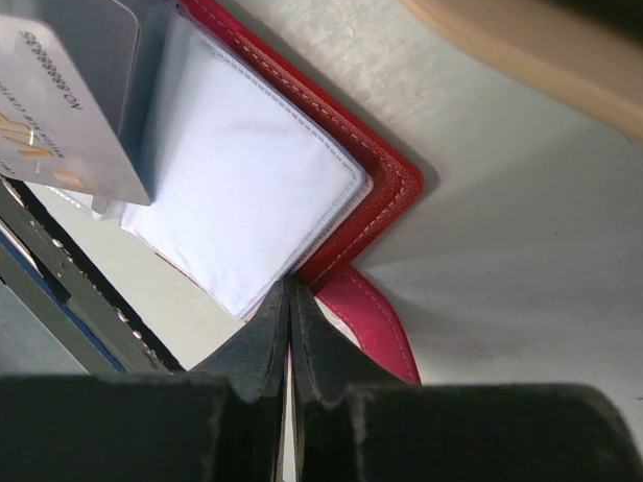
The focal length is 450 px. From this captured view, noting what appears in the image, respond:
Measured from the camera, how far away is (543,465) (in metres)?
0.03

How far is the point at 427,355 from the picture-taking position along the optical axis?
0.14 metres

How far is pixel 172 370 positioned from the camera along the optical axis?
260mm

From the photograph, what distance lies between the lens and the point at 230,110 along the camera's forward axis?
114mm

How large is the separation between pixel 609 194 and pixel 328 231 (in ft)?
0.21

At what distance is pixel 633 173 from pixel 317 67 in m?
0.07

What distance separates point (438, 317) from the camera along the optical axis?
0.13 m

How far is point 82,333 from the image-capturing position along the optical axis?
0.29 m

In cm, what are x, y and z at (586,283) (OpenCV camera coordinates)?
(6.0, 1.0, 10.6)

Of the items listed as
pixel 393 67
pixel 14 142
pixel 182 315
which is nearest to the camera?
pixel 393 67

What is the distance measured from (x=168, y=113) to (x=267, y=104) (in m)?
0.03

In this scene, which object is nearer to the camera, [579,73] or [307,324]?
[579,73]

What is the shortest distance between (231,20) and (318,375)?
0.277ft

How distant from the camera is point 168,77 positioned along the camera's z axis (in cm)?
11.7

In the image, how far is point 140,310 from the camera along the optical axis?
236 millimetres

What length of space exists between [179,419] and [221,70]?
3.79 inches

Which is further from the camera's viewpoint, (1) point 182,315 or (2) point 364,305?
(1) point 182,315

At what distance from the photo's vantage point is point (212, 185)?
13.3 cm

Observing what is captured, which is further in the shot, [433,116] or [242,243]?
[242,243]

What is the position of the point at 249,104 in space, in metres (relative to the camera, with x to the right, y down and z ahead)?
(-0.018, -0.034, 0.111)

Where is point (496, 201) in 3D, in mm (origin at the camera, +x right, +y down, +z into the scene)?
(39, -9, 104)

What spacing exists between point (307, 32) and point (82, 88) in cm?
5.4

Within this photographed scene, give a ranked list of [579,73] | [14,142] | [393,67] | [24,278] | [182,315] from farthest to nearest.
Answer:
[24,278] > [182,315] > [14,142] > [393,67] > [579,73]
